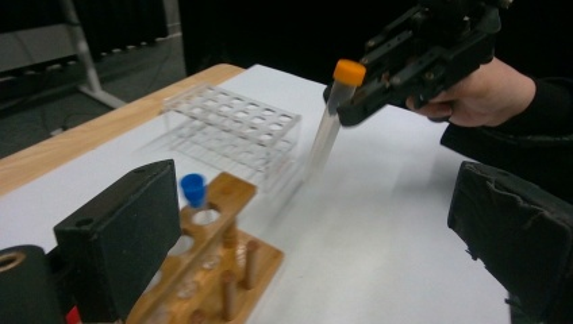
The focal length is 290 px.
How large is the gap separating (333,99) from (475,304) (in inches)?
9.24

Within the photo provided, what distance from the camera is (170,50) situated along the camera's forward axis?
92.71 inches

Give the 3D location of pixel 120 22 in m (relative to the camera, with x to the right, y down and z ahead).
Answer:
(-1.196, -1.014, 2.102)

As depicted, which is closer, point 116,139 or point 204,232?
point 204,232

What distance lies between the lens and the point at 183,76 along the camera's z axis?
200.8 centimetres

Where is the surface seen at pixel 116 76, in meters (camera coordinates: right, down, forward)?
(-1.114, -0.567, 1.915)

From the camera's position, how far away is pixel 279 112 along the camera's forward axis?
37.4 cm

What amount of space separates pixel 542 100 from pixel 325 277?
0.879 ft

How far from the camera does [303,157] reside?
1.386ft

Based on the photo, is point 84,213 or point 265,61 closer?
point 84,213

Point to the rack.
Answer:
(223, 269)

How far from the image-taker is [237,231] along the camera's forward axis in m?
0.268

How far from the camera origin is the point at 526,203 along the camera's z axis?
6.6cm

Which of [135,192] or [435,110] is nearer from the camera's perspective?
[135,192]

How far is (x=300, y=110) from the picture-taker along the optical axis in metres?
0.527

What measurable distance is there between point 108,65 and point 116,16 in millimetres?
360

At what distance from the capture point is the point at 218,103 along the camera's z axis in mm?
369

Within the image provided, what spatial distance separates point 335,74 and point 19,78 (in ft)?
7.516

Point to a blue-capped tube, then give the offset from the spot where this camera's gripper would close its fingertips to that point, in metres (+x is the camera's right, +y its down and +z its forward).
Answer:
(192, 188), offset (-0.069, 0.009, 0.072)
